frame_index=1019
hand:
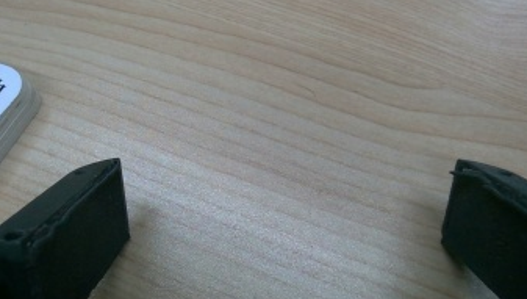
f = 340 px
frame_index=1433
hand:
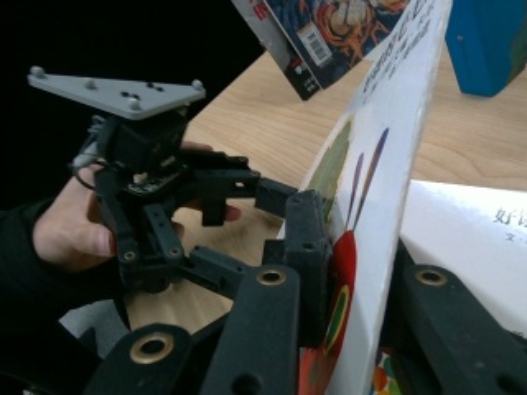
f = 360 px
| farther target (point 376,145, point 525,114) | point 525,114 |
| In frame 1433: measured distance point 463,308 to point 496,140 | 0.197 metres |
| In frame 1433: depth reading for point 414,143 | 0.072 metres |
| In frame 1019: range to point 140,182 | 0.103 metres |
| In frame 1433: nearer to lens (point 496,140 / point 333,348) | point 333,348 |
